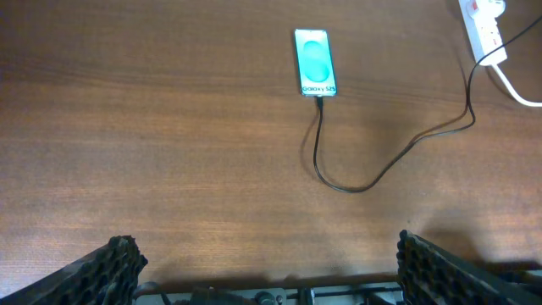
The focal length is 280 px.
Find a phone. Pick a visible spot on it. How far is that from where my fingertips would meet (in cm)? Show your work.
Where the fingertips would meet: at (268, 250), depth ≈ 9.5 cm
Phone: at (317, 74), depth ≈ 52.5 cm
Ahead = object depth − fingertip depth = 52.5 − 9.5 = 43.0 cm
Right of the fingertips ≈ 8.8 cm
Down from the fingertips ≈ -18.3 cm
Straight-line distance = √(ahead² + right² + down²) = √(43.0² + 8.8² + (-18.3)²) = 47.6 cm
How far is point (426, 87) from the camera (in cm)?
57.1
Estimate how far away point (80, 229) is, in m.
0.389
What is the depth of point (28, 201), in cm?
38.8
